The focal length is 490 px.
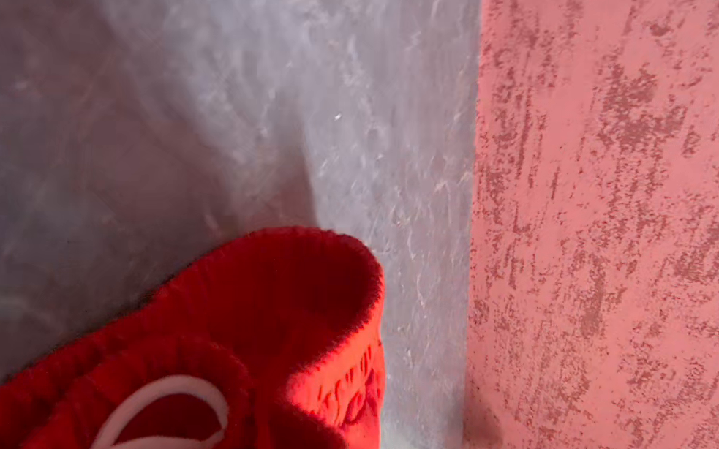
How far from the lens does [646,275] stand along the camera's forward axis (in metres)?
0.54

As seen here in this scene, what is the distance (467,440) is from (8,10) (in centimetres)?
99.1

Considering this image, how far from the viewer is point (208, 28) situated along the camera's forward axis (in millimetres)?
142

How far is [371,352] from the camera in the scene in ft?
0.56

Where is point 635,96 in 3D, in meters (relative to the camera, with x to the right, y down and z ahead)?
(0.202, -0.091, 0.435)

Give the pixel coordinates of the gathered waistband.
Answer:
[284, 264]

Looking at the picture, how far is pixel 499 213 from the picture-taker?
56.8 centimetres

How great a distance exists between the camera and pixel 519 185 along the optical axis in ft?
1.75

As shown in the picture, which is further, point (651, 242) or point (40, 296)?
point (651, 242)

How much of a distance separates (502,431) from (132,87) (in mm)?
873

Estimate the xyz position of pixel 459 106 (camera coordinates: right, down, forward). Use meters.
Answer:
(0.071, -0.085, 0.408)

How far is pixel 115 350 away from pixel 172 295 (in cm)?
2.5

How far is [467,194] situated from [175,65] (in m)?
0.40

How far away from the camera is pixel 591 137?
0.47 meters

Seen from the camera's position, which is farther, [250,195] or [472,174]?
[472,174]

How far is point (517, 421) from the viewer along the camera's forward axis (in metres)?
0.82

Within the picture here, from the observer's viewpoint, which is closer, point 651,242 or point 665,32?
point 665,32

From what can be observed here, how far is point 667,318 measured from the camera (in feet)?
1.84
